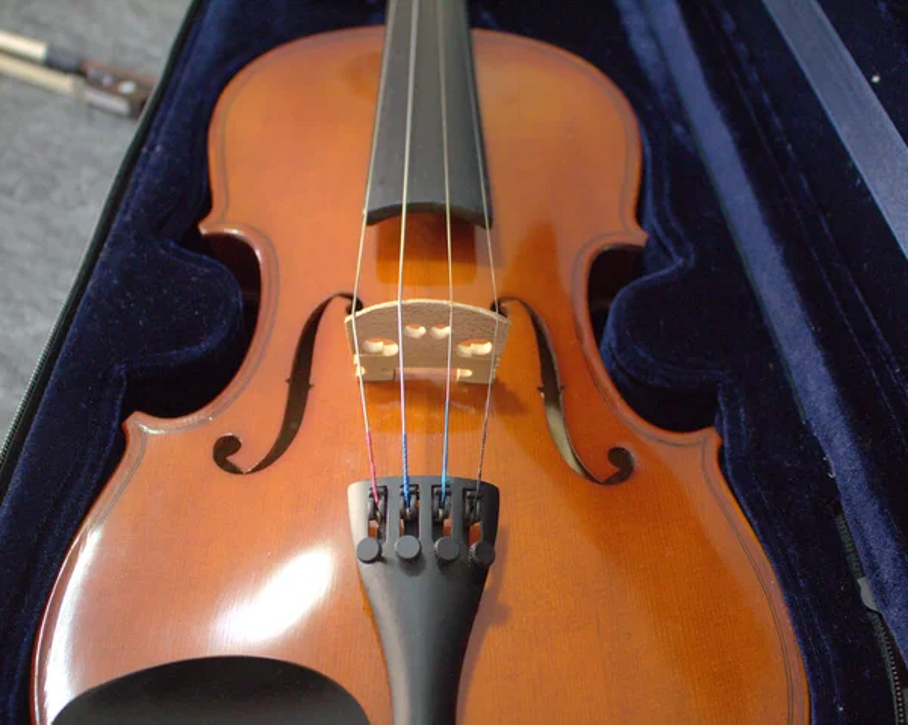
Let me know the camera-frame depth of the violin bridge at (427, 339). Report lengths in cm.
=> 30.7
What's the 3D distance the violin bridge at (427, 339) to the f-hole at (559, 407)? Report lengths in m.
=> 0.044
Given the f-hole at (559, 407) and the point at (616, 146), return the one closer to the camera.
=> f-hole at (559, 407)
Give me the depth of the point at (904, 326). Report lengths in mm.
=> 354
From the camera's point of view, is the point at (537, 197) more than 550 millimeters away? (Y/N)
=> N.
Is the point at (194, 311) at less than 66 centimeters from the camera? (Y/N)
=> Y.
